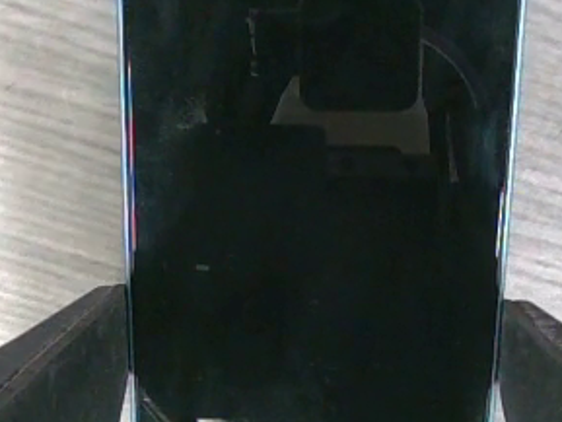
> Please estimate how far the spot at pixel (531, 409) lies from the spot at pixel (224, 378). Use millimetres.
About 59 millimetres, straight-line.
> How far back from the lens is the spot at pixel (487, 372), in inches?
Roughly 5.8 inches from the viewpoint.
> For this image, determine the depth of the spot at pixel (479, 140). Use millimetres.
138 millimetres.
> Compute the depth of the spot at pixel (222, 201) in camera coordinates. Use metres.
I'd estimate 0.141 metres.
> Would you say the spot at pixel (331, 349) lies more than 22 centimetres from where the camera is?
no
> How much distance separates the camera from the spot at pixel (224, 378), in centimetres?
14.8 centimetres, roughly.
